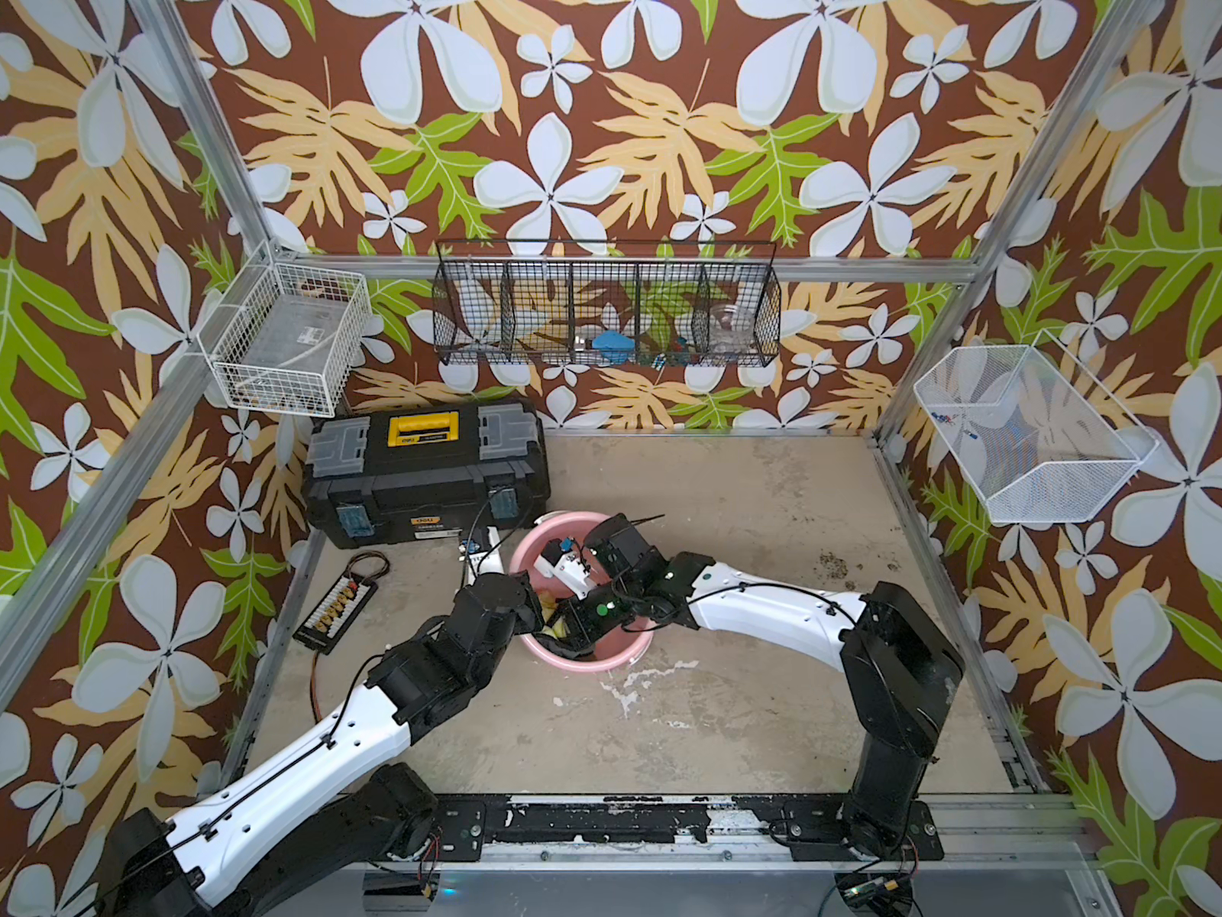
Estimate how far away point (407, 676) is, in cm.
53.9
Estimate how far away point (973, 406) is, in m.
0.98
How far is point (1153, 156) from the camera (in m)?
0.67
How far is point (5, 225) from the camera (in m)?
0.53
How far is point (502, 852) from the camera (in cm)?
74.4
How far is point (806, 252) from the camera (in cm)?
94.8
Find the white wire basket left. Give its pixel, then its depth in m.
(286, 338), 0.870 m
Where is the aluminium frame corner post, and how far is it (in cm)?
(1045, 160), 81.2 cm
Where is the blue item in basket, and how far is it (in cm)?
(613, 345), 96.2 cm
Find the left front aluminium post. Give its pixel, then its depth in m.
(8, 638), 0.494 m
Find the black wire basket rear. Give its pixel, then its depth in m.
(573, 301), 0.989 m
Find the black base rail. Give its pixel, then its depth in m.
(817, 826), 0.757 m
